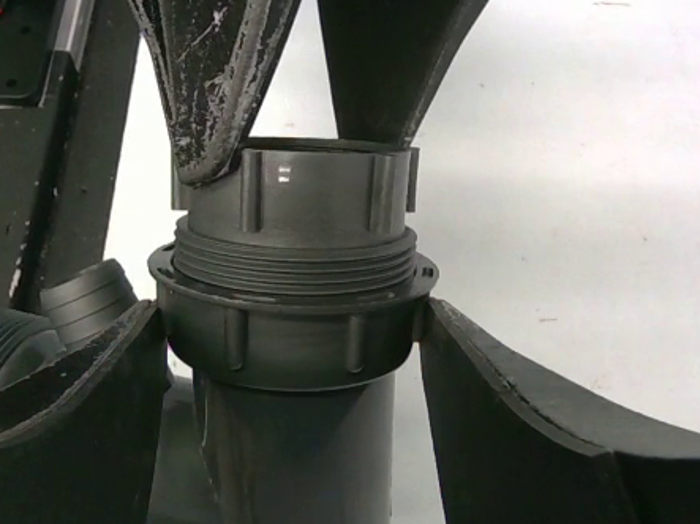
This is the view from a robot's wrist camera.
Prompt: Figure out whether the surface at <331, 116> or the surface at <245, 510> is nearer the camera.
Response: The surface at <245, 510>

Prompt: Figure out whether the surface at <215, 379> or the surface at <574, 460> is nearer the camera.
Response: The surface at <574, 460>

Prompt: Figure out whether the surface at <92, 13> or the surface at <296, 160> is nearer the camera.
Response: The surface at <296, 160>

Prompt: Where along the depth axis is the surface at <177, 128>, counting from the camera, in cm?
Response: 12.4cm

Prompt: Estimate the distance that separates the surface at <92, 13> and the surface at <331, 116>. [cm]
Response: 18.4cm

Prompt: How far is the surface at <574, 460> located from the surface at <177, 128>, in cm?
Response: 9.5cm

